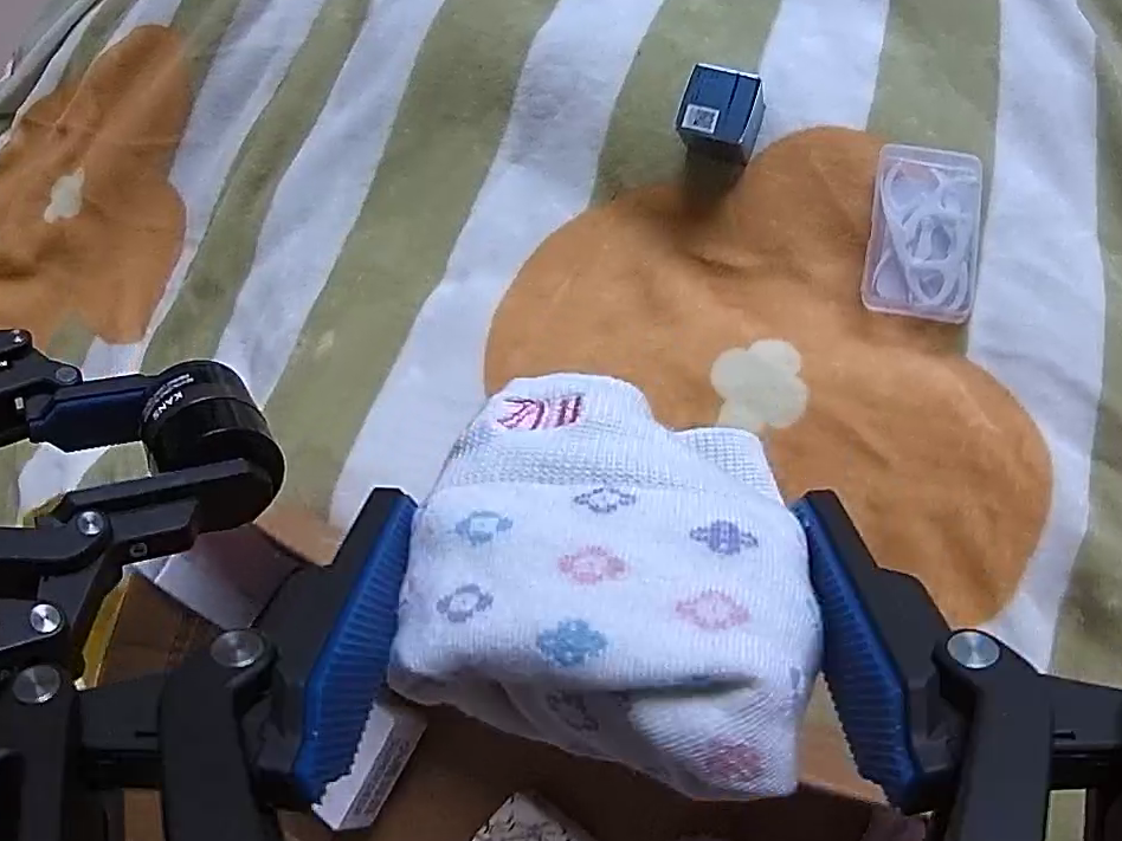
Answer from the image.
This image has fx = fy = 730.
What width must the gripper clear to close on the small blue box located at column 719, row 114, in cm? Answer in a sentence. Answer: For the small blue box located at column 719, row 114, the width is 4.0 centimeters.
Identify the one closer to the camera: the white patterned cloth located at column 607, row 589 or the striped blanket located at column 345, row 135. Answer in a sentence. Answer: Of the white patterned cloth located at column 607, row 589 and the striped blanket located at column 345, row 135, the shallower in depth is the white patterned cloth.
